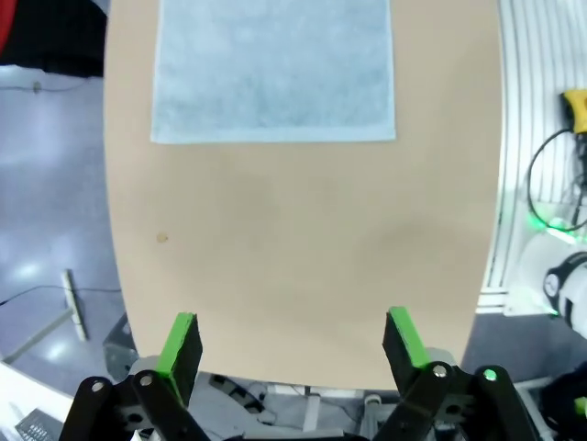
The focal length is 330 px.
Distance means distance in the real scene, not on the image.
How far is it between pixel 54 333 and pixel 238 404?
4.776 ft

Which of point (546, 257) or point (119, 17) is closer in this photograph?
point (119, 17)

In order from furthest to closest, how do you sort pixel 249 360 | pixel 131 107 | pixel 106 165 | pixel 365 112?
1. pixel 249 360
2. pixel 106 165
3. pixel 131 107
4. pixel 365 112

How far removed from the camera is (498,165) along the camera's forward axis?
393mm

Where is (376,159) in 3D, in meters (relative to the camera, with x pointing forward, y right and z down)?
(0.420, 0.111, -0.088)

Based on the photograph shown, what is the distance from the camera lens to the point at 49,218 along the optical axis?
161.2 centimetres

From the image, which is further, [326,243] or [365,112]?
[326,243]

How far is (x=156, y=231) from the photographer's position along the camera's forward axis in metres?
0.50

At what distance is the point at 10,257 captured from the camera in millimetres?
1776

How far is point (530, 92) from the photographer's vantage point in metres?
0.47

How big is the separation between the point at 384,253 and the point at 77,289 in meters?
1.96

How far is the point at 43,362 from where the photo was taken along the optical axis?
2.05m

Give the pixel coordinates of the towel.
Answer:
[271,69]

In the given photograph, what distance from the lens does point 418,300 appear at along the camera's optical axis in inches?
18.25

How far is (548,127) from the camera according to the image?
1.580 feet

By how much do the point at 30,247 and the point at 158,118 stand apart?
1.99m

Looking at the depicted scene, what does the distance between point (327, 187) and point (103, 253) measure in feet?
5.24

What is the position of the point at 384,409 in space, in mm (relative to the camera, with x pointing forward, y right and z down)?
(1506, 485, 944)
